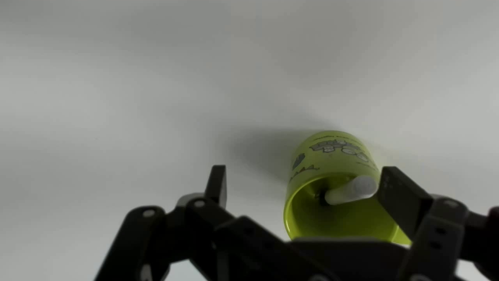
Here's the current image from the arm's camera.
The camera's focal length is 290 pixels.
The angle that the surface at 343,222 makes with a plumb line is 6 degrees.
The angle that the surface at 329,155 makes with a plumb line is 2 degrees.
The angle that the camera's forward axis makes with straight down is 25 degrees.
